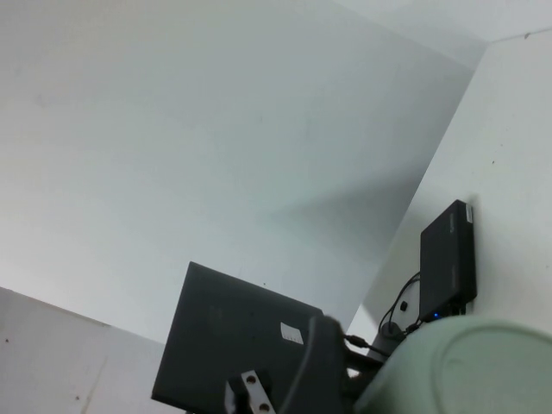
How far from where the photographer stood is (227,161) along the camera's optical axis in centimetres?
126.3

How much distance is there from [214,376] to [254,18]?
0.818 m

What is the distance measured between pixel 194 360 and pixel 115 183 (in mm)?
658

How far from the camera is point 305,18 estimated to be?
1.191m

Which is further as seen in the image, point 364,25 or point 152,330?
point 152,330

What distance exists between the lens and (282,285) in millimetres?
1348

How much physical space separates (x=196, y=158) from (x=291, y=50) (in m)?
0.336

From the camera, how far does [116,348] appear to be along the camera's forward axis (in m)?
2.304

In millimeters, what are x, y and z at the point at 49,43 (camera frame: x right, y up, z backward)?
(-493, 383, -1180)

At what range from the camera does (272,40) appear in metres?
1.200

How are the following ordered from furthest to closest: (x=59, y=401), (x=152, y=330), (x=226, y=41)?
1. (x=59, y=401)
2. (x=152, y=330)
3. (x=226, y=41)

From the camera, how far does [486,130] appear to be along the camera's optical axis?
3.088 feet

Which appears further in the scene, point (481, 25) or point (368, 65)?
point (368, 65)

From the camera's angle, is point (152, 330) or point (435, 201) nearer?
point (435, 201)

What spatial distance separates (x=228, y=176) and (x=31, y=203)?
480 mm

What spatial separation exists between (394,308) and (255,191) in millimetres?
450

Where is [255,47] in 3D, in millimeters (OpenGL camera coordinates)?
(-31, 384, -1202)

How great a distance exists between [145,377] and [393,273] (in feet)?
5.281

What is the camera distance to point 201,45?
1.195m

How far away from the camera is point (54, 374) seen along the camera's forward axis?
91.61 inches

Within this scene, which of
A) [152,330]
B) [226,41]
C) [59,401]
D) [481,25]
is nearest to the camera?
[481,25]

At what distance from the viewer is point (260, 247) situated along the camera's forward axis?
1.319 m

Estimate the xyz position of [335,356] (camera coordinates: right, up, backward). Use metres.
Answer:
(0.012, -0.026, -0.096)
